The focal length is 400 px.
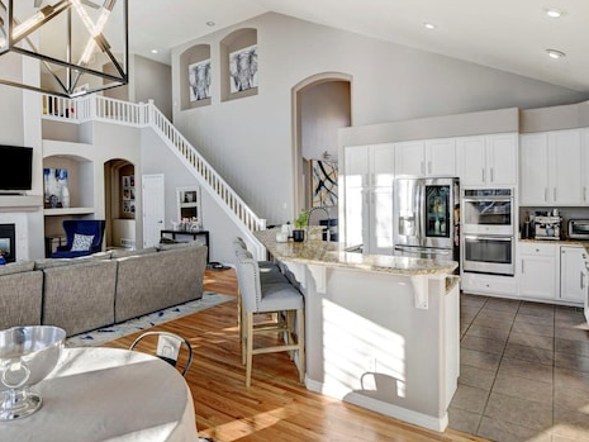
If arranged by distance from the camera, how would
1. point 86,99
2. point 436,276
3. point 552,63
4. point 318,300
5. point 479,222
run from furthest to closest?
1. point 86,99
2. point 479,222
3. point 552,63
4. point 318,300
5. point 436,276

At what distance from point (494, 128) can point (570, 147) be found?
0.93m

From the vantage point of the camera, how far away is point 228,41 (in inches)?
383

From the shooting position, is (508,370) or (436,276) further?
(508,370)

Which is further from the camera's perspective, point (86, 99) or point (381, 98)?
point (86, 99)

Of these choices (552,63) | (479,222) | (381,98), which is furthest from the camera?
(381,98)

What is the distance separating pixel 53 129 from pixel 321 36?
617 centimetres

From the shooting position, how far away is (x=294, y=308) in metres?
3.17

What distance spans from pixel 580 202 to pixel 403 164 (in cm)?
226

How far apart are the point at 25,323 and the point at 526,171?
630 centimetres

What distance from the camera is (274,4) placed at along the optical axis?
7.06 m

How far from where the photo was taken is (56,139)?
27.9ft

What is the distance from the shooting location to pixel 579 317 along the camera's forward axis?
4.89m

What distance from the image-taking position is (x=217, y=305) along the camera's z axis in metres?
5.34

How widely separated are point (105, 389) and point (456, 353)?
2.53 meters

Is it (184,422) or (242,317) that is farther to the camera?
(242,317)

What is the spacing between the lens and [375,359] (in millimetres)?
2795

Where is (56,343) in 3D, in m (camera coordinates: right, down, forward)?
(-0.84, 0.43, 1.36)

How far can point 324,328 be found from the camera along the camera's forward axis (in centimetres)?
301

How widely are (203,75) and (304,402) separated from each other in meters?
9.25

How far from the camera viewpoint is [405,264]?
107 inches

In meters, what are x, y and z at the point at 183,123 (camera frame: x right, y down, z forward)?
(-2.97, -2.59, 10.35)

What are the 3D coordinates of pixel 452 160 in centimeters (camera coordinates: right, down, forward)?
(225, -88, 590)
